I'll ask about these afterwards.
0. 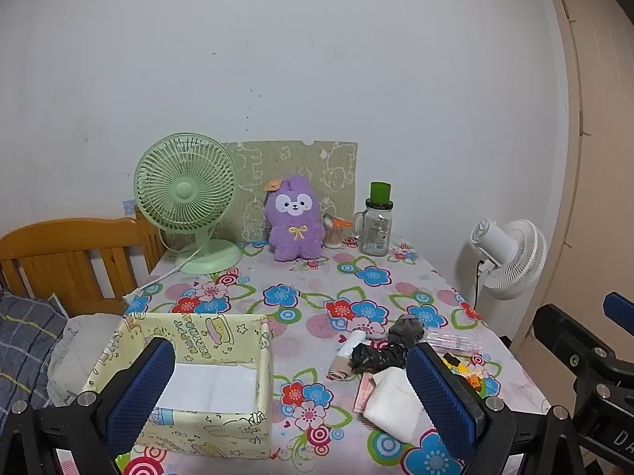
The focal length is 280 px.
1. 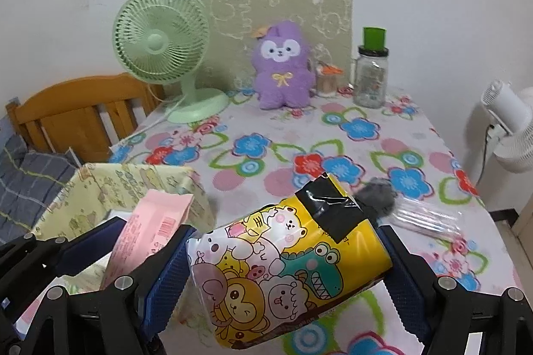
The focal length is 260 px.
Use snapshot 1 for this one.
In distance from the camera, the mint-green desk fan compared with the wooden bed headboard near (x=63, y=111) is closer.
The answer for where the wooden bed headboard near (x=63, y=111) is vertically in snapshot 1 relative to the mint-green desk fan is down.
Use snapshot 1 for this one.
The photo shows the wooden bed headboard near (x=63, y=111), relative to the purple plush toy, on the left.
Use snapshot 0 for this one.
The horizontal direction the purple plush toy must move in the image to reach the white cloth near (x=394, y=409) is right.
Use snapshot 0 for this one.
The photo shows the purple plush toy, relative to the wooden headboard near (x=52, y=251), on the right.
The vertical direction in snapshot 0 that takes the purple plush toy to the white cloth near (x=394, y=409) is down.
